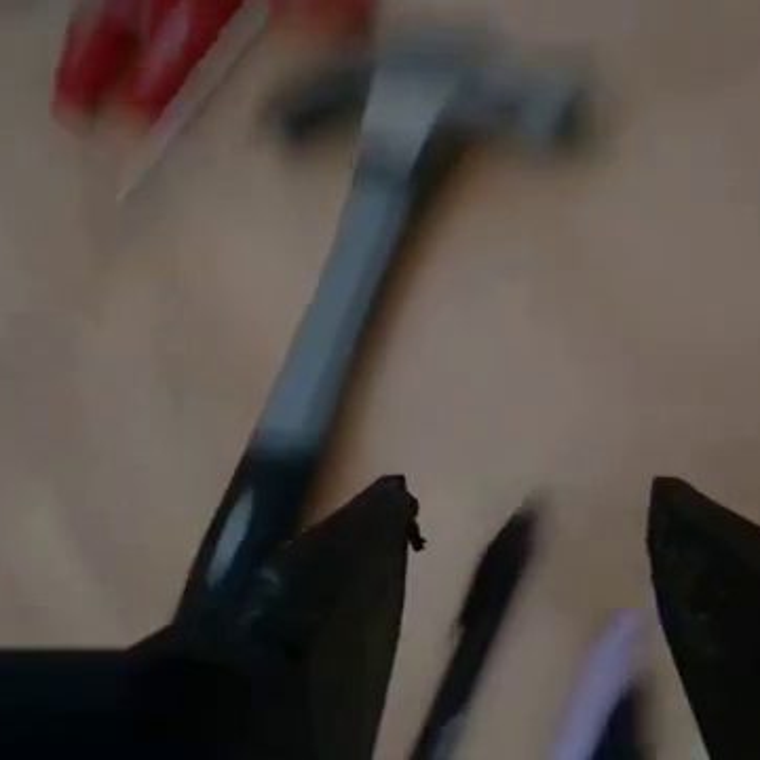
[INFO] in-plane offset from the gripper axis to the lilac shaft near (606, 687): 29 millimeters to the right / 82 millimeters down
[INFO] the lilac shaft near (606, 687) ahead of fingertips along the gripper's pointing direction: 44 millimeters
